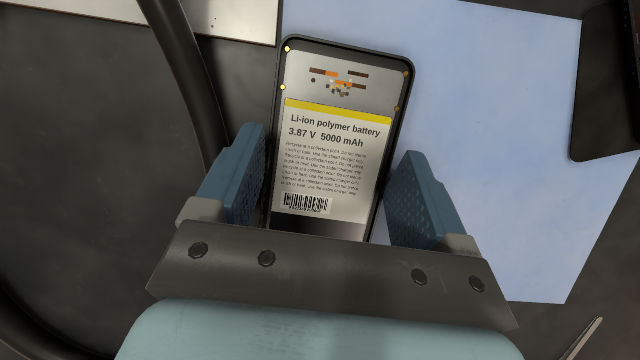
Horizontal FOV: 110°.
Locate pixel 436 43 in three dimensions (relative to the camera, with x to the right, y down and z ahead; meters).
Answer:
(0.065, -0.076, 0.126)

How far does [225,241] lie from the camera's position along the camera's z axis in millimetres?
62

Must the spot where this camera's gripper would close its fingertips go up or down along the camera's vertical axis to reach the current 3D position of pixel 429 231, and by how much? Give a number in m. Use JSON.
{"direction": "down", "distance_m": 0.030}

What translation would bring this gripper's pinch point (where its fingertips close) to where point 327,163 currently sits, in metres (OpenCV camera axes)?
(-0.002, 0.000, 0.004)

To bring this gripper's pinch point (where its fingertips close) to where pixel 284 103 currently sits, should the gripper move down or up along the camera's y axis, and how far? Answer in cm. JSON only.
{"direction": "up", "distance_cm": 3.2}

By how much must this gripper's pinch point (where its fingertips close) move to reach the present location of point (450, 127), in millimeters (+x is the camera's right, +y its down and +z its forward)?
(75, -23, 9)

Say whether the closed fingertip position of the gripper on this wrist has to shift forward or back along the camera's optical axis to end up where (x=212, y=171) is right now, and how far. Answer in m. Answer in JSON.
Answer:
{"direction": "back", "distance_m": 0.044}

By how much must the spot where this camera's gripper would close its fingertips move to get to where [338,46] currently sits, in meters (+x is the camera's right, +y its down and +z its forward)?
(0.004, -0.060, -0.012)

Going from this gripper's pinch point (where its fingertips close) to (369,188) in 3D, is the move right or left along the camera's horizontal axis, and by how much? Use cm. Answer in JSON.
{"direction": "right", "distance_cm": 2.5}

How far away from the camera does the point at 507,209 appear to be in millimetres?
159

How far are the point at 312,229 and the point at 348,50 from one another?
107 millimetres

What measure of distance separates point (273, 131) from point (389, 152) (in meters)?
0.071

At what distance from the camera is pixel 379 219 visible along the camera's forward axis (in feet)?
0.513

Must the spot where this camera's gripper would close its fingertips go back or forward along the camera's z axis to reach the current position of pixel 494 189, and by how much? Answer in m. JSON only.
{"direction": "forward", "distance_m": 0.023}

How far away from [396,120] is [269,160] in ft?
0.260

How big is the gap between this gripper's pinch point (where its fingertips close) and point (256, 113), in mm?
53

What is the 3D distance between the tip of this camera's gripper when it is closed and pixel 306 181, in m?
0.019

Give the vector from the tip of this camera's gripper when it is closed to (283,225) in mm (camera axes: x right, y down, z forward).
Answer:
(-29, 39, 15)

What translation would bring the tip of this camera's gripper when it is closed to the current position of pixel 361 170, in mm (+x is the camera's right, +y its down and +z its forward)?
(19, 4, 6)

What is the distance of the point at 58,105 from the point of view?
5.02 inches
